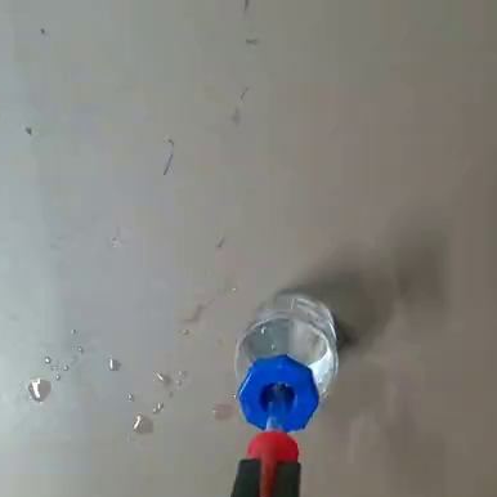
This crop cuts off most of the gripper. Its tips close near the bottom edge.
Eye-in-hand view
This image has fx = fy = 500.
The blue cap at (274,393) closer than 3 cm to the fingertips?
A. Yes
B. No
B
